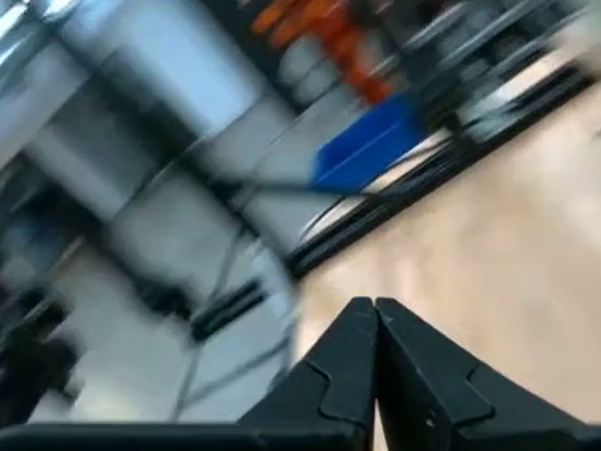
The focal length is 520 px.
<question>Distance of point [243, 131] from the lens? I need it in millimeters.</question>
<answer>5062 mm from the camera.</answer>
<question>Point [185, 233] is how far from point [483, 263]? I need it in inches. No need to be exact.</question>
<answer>It comes to 164 in.</answer>
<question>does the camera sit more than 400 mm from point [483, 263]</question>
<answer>Yep.</answer>
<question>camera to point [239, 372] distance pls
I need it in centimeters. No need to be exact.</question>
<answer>Roughly 259 cm from the viewpoint.</answer>
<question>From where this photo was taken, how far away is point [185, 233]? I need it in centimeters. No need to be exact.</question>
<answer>Around 459 cm.</answer>
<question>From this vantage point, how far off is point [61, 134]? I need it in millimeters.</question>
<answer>Point [61, 134] sits about 5273 mm away.</answer>
